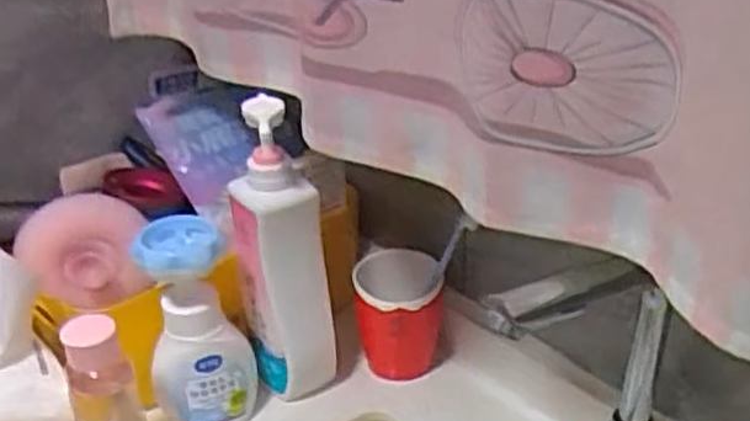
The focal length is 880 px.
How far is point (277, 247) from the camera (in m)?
0.710
